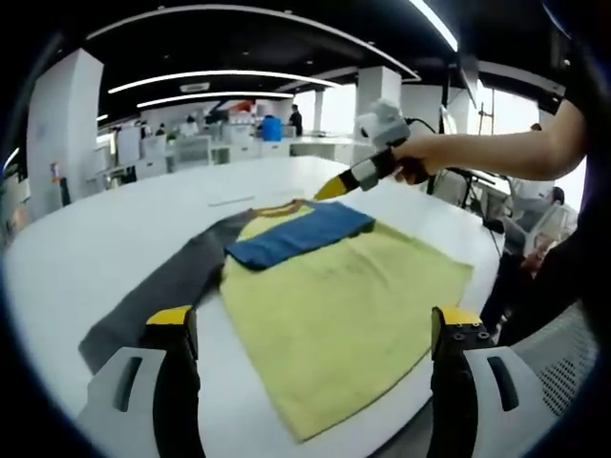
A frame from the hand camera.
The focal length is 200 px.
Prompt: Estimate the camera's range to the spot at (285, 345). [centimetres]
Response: Maybe 17.6 cm.

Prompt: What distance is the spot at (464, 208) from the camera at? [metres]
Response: About 1.519 m.

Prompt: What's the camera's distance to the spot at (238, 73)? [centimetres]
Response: About 425.1 cm.

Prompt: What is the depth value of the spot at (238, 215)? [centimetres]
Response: Its depth is about 42.5 cm.

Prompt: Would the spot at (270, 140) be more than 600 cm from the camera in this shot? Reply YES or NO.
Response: NO

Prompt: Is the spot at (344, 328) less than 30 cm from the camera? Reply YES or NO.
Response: YES

